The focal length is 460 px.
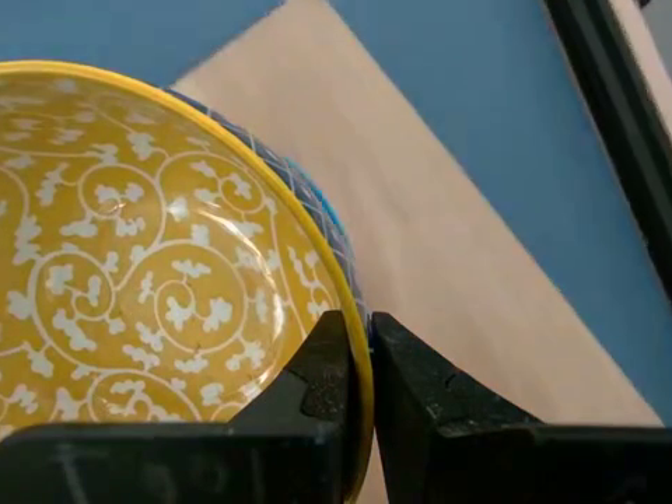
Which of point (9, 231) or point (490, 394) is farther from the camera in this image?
point (9, 231)

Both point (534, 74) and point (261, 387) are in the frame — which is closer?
point (261, 387)

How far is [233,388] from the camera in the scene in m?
0.13

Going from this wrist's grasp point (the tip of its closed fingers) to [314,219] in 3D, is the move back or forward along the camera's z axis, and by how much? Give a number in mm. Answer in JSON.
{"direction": "back", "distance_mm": 32}

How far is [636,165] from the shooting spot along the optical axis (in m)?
0.23

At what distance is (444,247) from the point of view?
0.640ft

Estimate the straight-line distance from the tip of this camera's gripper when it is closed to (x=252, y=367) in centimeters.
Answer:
3.8

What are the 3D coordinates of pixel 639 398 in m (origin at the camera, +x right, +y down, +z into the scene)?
(0.120, 0.058, 0.184)

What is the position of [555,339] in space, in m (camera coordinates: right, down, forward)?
(0.089, 0.036, 0.188)

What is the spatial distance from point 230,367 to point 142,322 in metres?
0.03

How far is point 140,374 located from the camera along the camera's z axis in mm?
129

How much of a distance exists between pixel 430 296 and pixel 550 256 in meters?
0.08

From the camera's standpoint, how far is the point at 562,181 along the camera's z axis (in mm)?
242

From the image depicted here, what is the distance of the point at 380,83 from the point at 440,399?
0.572 ft

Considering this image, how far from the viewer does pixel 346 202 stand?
0.658ft

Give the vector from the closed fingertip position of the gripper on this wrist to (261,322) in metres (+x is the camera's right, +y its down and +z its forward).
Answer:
(-0.027, 0.001, 0.020)

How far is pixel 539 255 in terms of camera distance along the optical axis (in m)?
0.24

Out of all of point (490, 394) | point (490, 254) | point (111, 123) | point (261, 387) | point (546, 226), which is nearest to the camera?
point (490, 394)

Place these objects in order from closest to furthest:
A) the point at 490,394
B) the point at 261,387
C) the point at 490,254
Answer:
1. the point at 490,394
2. the point at 261,387
3. the point at 490,254

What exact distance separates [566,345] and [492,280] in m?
0.04

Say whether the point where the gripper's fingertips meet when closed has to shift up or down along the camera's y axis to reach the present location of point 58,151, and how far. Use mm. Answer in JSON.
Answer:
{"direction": "up", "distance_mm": 44}

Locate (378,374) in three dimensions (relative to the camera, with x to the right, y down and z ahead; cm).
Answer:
(0.8, 2.2, 8.4)

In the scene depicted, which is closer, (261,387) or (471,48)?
(261,387)

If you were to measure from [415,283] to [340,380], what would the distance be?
0.13m

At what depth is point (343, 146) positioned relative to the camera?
20.4 centimetres

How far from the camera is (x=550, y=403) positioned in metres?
0.18

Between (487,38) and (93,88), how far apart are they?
23.9cm
